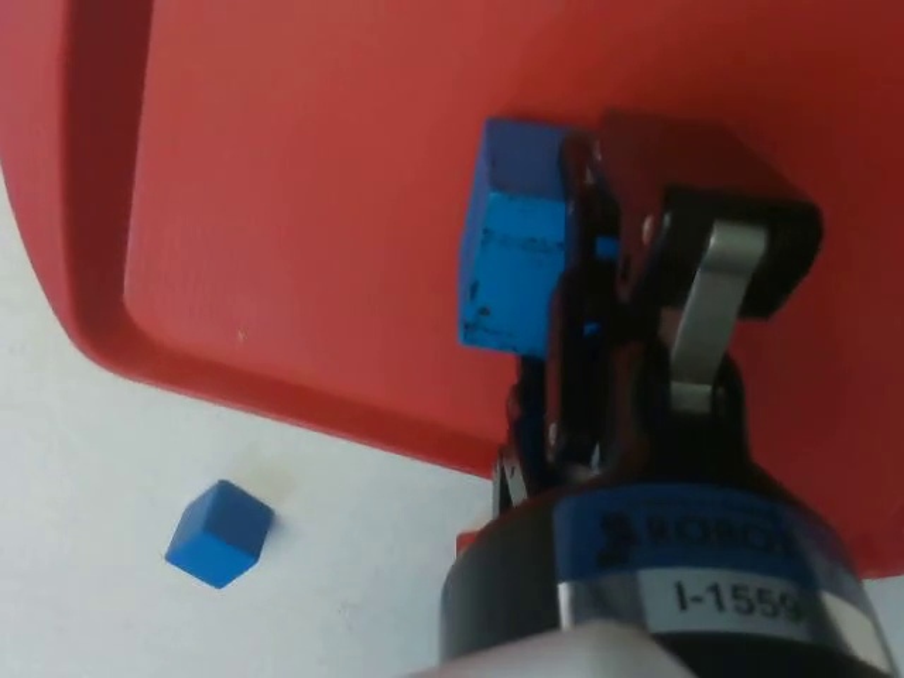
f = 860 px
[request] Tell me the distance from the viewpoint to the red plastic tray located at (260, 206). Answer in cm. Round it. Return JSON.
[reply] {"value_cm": 29}
